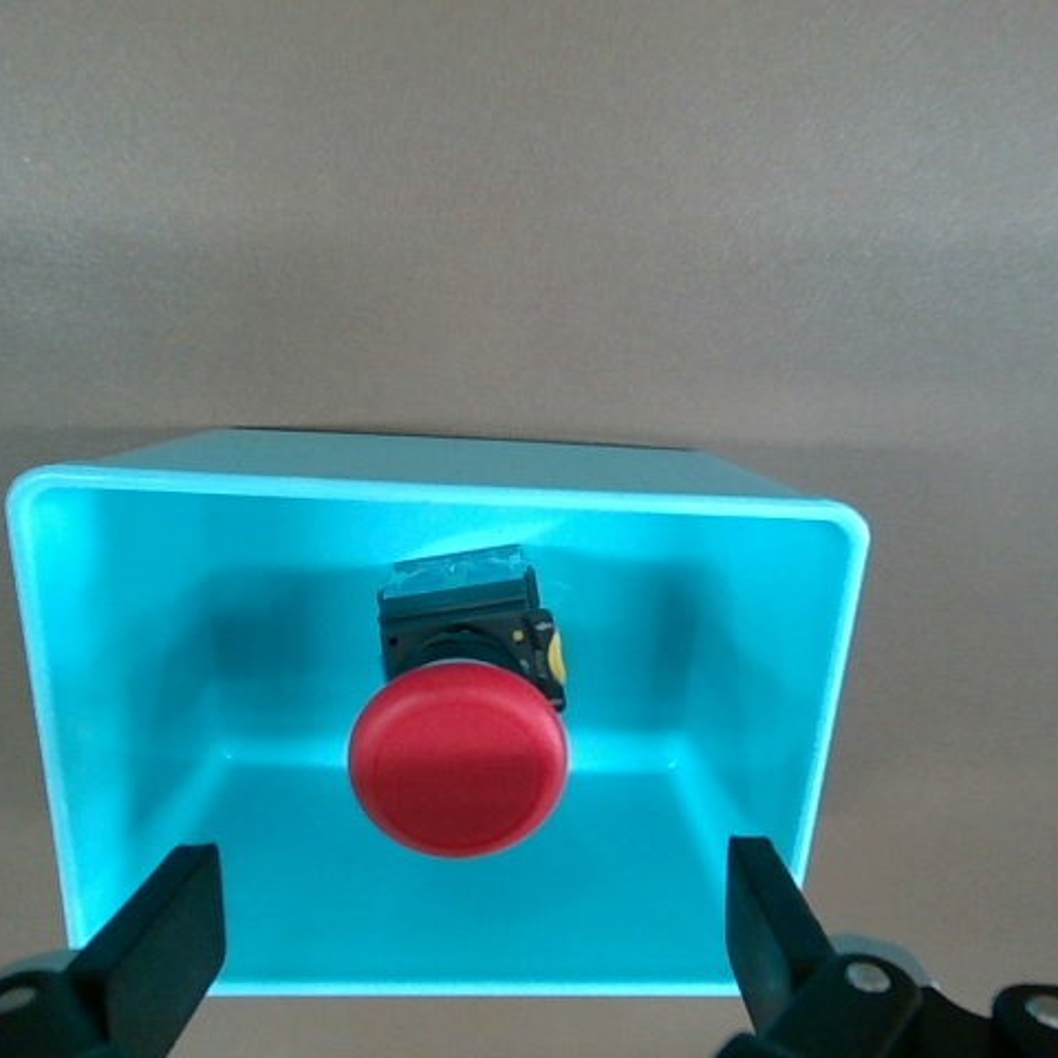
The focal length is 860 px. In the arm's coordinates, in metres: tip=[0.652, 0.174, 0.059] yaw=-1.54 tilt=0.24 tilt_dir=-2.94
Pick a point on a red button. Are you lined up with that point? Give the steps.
Red button: pixel (457, 768)
Where the gripper would land: (483, 685)
Offset right in the picture ≈ -0.003 m
Offset up in the picture ≈ 0.026 m (measured parallel to the ground, though from here the point appears below the landing spot)
Picture right, in the arm's axes = (cos(yaw), sin(yaw)) = (cos(-1.54), sin(-1.54)) = (0.031, -1.000)
Picture up, in the arm's axes = (-sin(yaw), cos(yaw)) = (1.000, 0.031)
Move = offset right * picture right + offset up * picture up = -0.003 * (0.031, -1.000) + 0.026 * (1.000, 0.031) = (0.026, 0.004) m
New position = tip + move = (0.652, 0.174) + (0.026, 0.004) = (0.678, 0.178) m
Distance to move = sqrt(0.026^2 + 0.004^2) = 0.026 m
Lined up (within 0.02 m)? 0.026 >= 0.02, so no
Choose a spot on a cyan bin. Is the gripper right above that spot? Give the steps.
Cyan bin: pixel (825, 660)
Where the gripper would land: (483, 685)
Offset right in the picture ≈ 0.064 m
Offset up in the picture ≈ 0.039 m
Picture right, in the arm's axes = (cos(yaw), sin(yaw)) = (cos(-1.54), sin(-1.54)) = (0.031, -1.000)
Picture up, in the arm's axes = (-sin(yaw), cos(yaw)) = (1.000, 0.031)
Move = offset right * picture right + offset up * picture up = 0.064 * (0.031, -1.000) + 0.039 * (1.000, 0.031) = (0.041, -0.063) m
New position = tip + move = (0.652, 0.174) + (0.041, -0.063) = (0.693, 0.111) m
Distance to move = sqrt(0.041^2 + (-0.063)^2) = 0.075 m
Lined up (within 0.02 m)? 0.075 >= 0.02, so no
